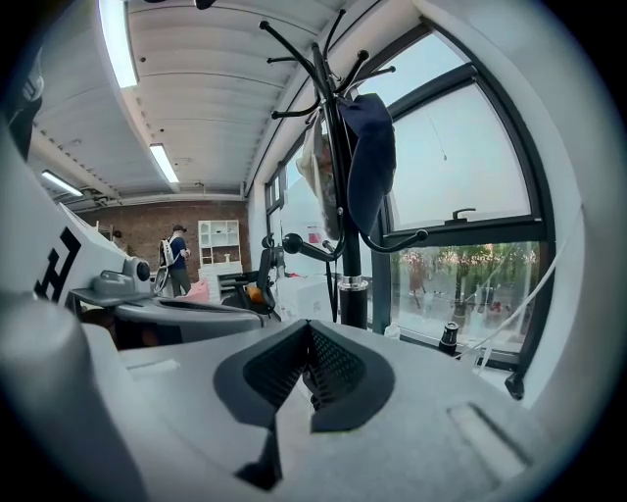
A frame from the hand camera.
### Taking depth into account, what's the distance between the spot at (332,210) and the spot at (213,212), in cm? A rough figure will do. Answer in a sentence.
Taking depth into account, the spot at (332,210) and the spot at (213,212) are 393 cm apart.

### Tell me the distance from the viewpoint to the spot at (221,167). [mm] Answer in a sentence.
The range from the camera to the spot at (221,167) is 2516 mm.

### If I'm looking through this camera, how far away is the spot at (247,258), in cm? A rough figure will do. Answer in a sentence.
Seen from the camera, the spot at (247,258) lies at a depth of 350 cm.

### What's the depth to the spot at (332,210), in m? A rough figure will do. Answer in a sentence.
The spot at (332,210) is at a depth of 0.23 m.

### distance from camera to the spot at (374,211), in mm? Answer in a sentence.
Seen from the camera, the spot at (374,211) lies at a depth of 207 mm.

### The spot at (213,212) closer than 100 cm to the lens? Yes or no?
No.

